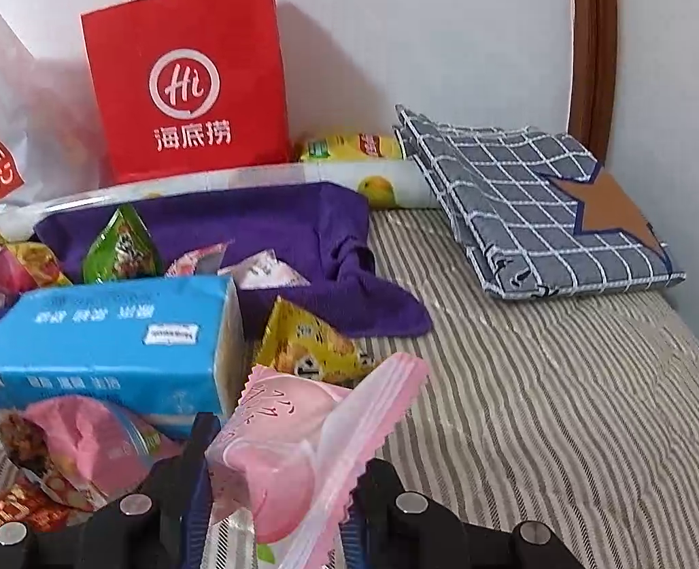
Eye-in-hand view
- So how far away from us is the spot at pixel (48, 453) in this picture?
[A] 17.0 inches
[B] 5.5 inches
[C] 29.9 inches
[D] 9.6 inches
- [B]
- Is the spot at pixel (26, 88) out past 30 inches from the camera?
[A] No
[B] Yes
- [A]
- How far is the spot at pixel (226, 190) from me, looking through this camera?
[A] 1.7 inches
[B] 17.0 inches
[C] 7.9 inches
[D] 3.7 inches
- [B]
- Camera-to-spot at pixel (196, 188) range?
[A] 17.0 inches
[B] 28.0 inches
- [A]
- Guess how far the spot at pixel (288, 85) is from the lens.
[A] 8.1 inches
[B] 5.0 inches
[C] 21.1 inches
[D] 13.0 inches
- [C]
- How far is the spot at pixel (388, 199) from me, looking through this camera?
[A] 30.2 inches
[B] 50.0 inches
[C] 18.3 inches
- [C]
